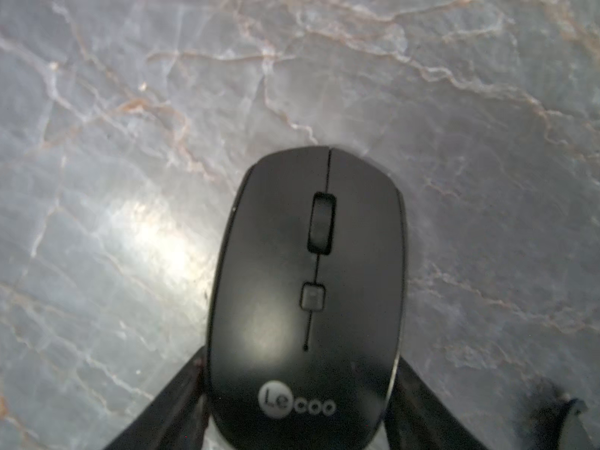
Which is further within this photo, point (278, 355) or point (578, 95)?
point (578, 95)

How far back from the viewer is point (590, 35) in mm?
94

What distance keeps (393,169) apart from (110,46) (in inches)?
4.50

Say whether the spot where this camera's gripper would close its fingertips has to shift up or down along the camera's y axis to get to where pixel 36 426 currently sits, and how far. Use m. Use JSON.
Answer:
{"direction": "down", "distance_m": 0.025}

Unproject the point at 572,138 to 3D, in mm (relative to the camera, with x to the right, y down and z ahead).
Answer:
(102, -30, 96)

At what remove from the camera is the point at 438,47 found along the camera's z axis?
3.66 inches

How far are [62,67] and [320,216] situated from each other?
10.9 cm

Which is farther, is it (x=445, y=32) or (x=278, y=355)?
(x=445, y=32)

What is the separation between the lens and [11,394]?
0.316 feet

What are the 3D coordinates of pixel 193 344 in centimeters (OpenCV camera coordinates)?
(-4.1, 4.3, 9.7)

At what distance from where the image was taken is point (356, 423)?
0.070 meters

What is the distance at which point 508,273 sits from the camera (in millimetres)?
99

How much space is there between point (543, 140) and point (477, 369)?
0.278 feet

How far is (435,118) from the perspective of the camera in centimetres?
9.4

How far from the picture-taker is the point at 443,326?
9.9 cm

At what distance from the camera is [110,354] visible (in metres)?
0.096

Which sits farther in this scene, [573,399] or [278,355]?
[573,399]

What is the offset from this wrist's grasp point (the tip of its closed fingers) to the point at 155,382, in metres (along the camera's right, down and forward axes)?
(-0.054, 0.008, 0.001)

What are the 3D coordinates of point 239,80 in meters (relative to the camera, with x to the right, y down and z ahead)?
(-0.023, -0.050, 0.092)

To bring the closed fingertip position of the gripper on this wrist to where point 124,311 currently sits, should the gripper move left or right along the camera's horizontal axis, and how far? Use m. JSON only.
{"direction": "left", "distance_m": 0.066}

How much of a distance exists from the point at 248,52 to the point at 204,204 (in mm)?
55

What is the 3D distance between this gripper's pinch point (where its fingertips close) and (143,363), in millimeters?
59

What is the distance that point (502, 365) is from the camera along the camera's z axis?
10.1 centimetres

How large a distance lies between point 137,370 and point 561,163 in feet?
0.581

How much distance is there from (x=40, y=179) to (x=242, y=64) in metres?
0.086
